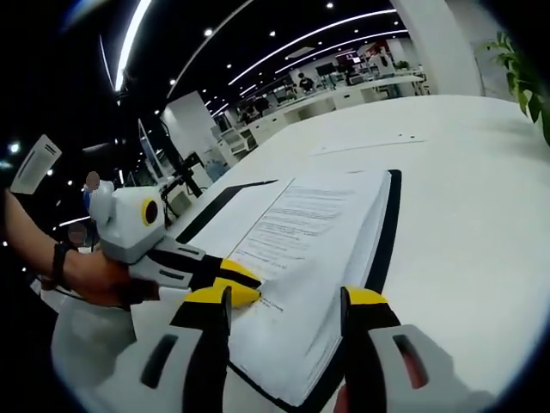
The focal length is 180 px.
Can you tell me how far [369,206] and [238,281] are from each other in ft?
0.562

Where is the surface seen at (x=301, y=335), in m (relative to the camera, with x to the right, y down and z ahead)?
(0.015, 0.098, 0.119)

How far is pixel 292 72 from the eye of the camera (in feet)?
14.756

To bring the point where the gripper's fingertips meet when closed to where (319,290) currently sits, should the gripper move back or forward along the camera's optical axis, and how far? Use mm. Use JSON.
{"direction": "forward", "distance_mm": 21}

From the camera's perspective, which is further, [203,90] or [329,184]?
[203,90]

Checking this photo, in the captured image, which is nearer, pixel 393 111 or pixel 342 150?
pixel 342 150

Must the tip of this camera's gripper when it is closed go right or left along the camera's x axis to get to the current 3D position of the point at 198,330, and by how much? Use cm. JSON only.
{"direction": "left", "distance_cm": 3.8}

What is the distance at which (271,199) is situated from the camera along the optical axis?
33.3cm

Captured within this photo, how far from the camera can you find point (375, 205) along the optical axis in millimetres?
196

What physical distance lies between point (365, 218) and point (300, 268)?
9.0 centimetres

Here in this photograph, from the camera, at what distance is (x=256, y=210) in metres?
0.328

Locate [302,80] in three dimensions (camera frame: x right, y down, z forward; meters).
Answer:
(0.617, -3.761, 4.263)

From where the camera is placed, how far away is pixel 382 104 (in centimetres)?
61.4

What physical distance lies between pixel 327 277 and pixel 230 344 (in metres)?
0.113

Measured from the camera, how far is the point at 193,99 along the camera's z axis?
3889 millimetres

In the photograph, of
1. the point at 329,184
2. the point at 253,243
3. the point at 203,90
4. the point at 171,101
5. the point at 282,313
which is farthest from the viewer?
the point at 203,90

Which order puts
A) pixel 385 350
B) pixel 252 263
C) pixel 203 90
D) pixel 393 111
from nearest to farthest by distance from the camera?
pixel 385 350, pixel 252 263, pixel 393 111, pixel 203 90

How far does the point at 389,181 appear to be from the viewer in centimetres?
22.0

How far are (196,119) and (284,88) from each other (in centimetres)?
276.0

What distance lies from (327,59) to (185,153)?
5.109m

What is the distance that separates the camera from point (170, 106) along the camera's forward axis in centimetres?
339.9

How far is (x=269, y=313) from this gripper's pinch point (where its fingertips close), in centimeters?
4.2

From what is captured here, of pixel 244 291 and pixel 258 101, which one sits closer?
pixel 244 291

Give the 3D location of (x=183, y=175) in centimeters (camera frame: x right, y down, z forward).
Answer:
(-40.2, -14.2, 66.0)

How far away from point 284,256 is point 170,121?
4925 mm

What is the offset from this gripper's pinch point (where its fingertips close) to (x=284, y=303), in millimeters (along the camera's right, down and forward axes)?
(-2, 23, 26)

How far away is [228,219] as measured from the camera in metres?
0.360
